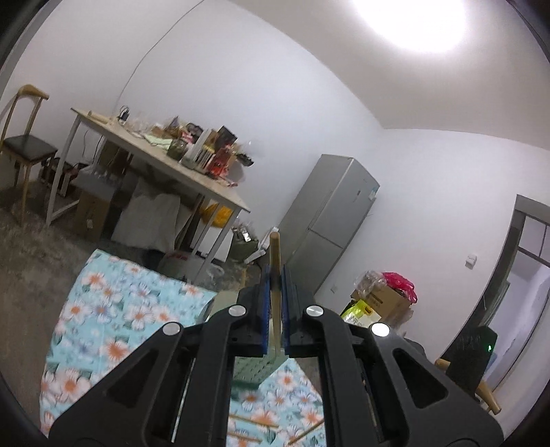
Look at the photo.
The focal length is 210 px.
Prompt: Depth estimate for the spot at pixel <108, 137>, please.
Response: 73.9 cm

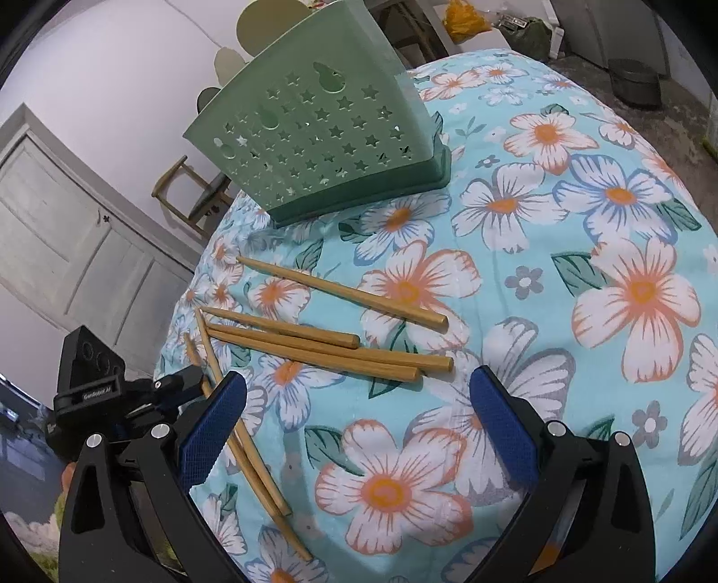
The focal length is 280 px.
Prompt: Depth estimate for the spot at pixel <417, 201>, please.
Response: 17.4 cm

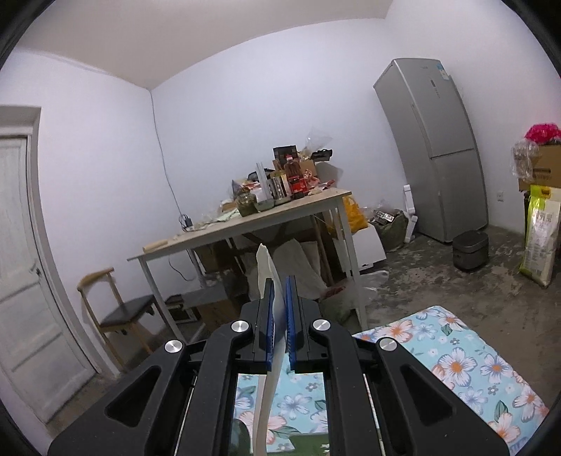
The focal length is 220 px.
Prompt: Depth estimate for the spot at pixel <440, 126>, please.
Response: 121.5 cm

